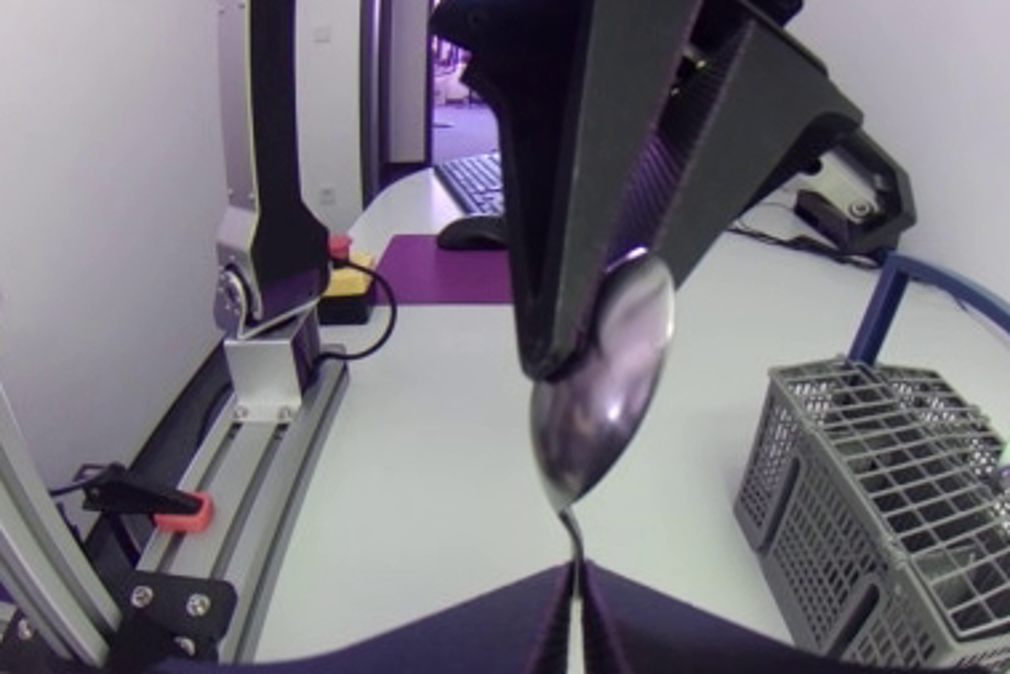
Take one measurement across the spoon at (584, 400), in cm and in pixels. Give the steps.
Physical size: about 1.4 cm
Edges: (542, 383), (638, 423)
Size in the image = sqrt((638 - 542)^2 + (423 - 383)^2) = 104 px
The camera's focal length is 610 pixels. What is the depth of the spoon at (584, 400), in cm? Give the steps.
Depth = focal length * physical size / size in the image = 610 * 1.4 / 104 = 8.2 cm
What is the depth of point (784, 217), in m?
1.14
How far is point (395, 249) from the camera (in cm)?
81.5
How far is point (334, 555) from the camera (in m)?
0.37
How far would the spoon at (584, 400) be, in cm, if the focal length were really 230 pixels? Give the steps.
Depth = focal length * physical size / size in the image = 230 * 1.4 / 104 = 3.1 cm
